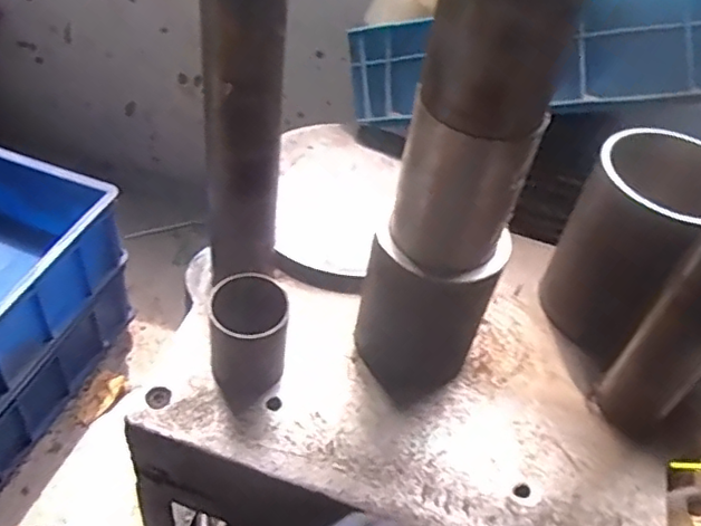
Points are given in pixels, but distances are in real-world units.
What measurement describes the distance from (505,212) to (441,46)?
13.7cm

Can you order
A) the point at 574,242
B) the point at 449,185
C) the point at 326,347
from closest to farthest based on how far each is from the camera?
the point at 449,185 < the point at 574,242 < the point at 326,347

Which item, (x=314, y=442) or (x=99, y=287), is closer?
(x=314, y=442)

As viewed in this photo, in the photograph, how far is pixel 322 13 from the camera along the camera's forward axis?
104.8cm

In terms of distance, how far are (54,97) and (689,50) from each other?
45.28 inches

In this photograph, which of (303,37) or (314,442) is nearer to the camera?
(314,442)

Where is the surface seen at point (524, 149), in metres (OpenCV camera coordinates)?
(0.119, -0.079, 0.458)

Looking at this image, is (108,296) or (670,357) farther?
(108,296)

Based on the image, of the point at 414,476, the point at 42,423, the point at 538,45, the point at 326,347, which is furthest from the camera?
the point at 42,423

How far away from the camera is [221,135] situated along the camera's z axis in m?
0.526

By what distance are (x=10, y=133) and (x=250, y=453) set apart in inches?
40.45

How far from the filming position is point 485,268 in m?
0.537

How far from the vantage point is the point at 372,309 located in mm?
604

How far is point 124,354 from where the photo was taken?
1.119 metres

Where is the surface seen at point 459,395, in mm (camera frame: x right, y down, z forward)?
(100, 122, 621)

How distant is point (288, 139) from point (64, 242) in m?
0.350

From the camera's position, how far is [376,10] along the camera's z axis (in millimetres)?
951

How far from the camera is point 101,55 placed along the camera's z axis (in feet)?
4.108

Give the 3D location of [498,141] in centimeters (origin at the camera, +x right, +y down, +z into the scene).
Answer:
(9.8, -8.1, 44.0)

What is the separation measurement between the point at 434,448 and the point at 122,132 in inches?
41.88

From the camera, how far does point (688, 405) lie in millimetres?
590

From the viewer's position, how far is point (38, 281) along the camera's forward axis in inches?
34.45

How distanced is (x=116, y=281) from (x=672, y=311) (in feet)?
2.736
